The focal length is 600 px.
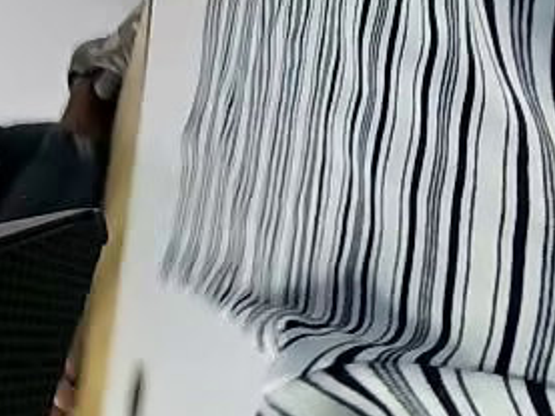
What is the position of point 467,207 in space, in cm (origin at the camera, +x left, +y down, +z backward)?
(-4.3, 0.0, -13.3)

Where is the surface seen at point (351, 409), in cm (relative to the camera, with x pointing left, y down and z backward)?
(-1.8, 4.9, -14.8)

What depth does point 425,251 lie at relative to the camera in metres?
0.145

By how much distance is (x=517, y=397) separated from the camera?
97 mm

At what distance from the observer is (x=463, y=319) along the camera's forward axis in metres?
0.123

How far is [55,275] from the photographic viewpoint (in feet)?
0.295

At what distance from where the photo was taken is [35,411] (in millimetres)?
86

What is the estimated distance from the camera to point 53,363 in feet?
0.295

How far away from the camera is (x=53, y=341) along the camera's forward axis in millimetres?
90

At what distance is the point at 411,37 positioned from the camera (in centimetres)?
17.0

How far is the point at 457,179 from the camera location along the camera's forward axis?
0.138 metres

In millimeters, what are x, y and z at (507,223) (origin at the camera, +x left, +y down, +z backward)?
(-48, 3, -120)
